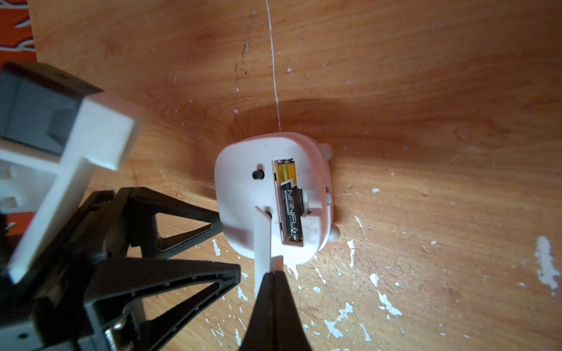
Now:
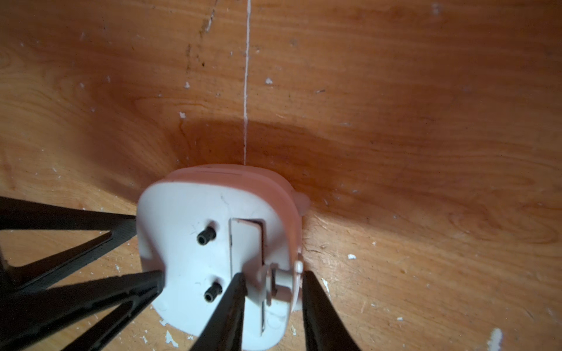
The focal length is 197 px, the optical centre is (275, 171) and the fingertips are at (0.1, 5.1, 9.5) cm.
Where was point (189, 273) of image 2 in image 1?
[249, 207]
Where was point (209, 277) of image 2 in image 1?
[261, 206]
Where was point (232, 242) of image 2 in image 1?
[276, 178]
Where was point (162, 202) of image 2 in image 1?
[228, 160]
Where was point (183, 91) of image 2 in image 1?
[235, 95]
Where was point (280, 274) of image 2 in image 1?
[312, 199]
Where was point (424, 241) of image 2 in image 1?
[438, 161]
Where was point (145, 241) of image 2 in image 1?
[220, 191]
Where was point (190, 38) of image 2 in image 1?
[236, 59]
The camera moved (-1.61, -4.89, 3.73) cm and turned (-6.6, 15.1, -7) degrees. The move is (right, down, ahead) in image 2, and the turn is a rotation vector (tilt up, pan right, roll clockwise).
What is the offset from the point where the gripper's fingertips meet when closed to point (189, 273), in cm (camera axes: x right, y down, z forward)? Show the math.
In image 1: (249, 207)
Lens distortion: small
Corrected for the turn = (249, 207) rotated by (6.6, -15.1, 7) degrees = (191, 179)
Parallax in y = 179 - 273 = -94 px
Pixels from centre = 179 - 171 = 8 px
Depth = (focal length × move down - pixels from centre × move ahead) / parallax = (197 × (-4.89) - 8 × 3.73) / (-94) = (-963.33 - 29.84) / (-94) = -993.17 / (-94) = 10.6 cm
Right of the camera ≈ -4.6 cm
Down from the camera ≈ 5.1 cm
From the fingertips = (right, down, depth) - fingertips = (-4.6, 5.1, 10.6) - (0.1, 5.1, 9.5) = (-4.7, 0.0, 1.1) cm
If I closed now, would that point be between the fingertips? maybe
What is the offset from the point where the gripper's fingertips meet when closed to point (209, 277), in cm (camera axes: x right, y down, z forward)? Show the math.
In image 1: (261, 206)
Lens distortion: small
Corrected for the turn = (261, 206) rotated by (6.6, -15.1, 7) degrees = (204, 179)
Parallax in y = 179 - 277 = -98 px
Pixels from centre = 179 - 171 = 8 px
Depth = (focal length × move down - pixels from centre × move ahead) / parallax = (197 × (-4.89) - 8 × 3.73) / (-98) = (-963.33 - 29.84) / (-98) = -993.17 / (-98) = 10.1 cm
Right of the camera ≈ -3.4 cm
Down from the camera ≈ 5.1 cm
From the fingertips = (right, down, depth) - fingertips = (-3.4, 5.1, 10.1) - (0.1, 5.1, 9.5) = (-3.5, 0.0, 0.6) cm
If I closed now, would that point be between the fingertips? maybe
